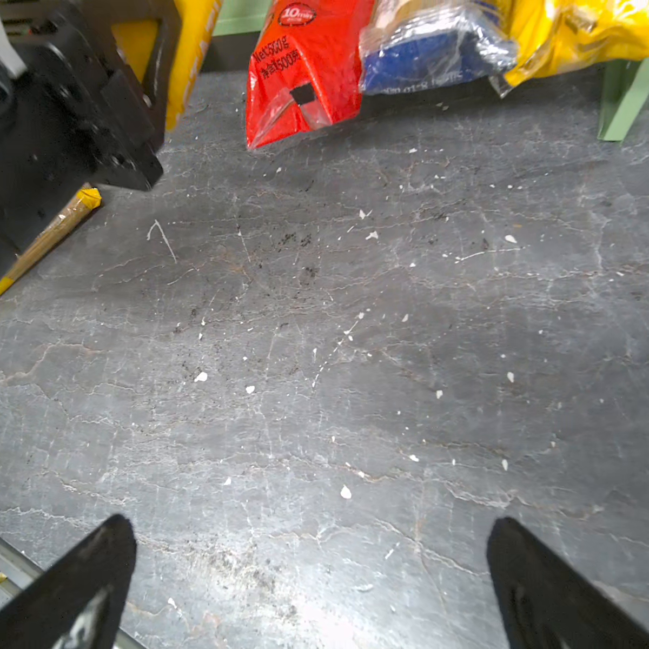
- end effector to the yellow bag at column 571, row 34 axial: 141 mm.
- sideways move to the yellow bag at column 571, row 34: Right by 121 mm.
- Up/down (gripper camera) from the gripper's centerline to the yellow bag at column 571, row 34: Up.
